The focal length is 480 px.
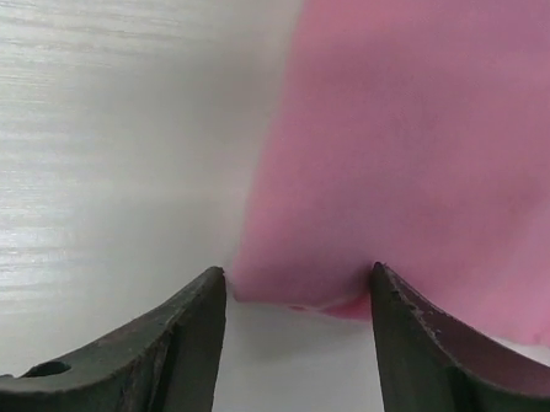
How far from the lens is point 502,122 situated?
15.5 centimetres

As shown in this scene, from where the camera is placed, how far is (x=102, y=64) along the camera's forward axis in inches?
5.19

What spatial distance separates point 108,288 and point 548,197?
150mm

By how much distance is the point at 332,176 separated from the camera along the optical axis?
5.74 inches

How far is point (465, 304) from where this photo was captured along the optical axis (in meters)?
0.170

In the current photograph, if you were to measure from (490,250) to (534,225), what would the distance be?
0.019m

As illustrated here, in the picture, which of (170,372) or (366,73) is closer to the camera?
(170,372)

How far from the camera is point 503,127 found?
0.156 meters

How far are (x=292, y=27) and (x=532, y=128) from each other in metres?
0.088

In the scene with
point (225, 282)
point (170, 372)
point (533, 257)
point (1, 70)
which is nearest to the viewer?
point (170, 372)

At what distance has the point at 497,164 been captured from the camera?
0.158m

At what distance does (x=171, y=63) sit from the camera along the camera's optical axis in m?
0.135

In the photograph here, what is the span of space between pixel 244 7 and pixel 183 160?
46mm

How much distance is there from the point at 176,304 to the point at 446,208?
9.5 cm

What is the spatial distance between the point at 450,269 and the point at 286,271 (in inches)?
2.37

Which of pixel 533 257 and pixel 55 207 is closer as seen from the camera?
pixel 55 207

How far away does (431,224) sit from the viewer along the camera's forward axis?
6.25 inches

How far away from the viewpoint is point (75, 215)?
13.9 cm

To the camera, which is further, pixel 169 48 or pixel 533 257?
pixel 533 257

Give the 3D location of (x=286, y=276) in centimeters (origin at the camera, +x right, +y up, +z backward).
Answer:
(0.4, -2.2, -15.0)

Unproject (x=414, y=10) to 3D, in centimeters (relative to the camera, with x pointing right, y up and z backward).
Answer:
(4.0, 5.6, -13.6)

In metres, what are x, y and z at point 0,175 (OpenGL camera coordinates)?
(-0.073, 0.008, -0.133)

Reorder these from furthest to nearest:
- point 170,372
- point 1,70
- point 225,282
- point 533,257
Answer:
point 533,257 → point 225,282 → point 1,70 → point 170,372
